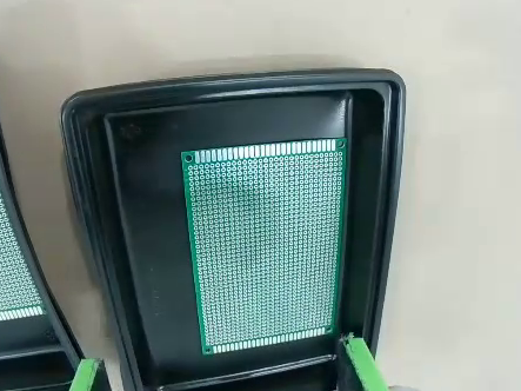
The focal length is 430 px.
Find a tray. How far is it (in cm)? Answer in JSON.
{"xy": [128, 132], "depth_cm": 17.5}
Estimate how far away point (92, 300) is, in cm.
20.8
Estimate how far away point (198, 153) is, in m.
0.186
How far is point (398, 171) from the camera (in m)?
0.178
